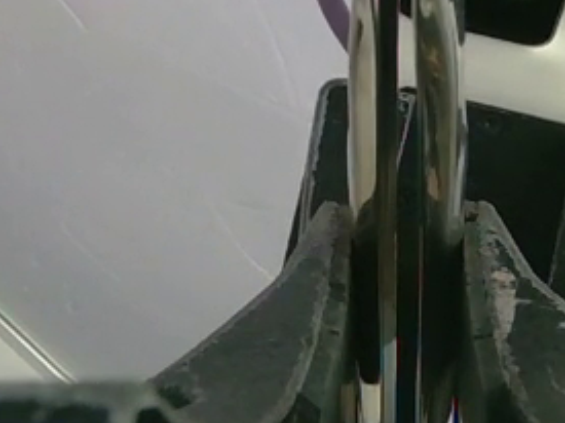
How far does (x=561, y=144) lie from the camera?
20.6 cm

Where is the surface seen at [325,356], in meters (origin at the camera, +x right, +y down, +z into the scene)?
(0.004, 0.014, 0.087)

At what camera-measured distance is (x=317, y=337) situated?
0.300 feet

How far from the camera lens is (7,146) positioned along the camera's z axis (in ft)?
2.325

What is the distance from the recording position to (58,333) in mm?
760

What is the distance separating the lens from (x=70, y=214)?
0.724 metres

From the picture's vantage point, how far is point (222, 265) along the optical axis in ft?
2.388

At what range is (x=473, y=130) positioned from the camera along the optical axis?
211 millimetres

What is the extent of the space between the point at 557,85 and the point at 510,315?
134 millimetres

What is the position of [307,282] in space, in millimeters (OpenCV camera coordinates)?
(3, 8, 108)

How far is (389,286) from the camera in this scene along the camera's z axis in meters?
0.131

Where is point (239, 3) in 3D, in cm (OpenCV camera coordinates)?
(-3.0, -15.3, 65.1)

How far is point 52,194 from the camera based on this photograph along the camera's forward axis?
0.719 meters
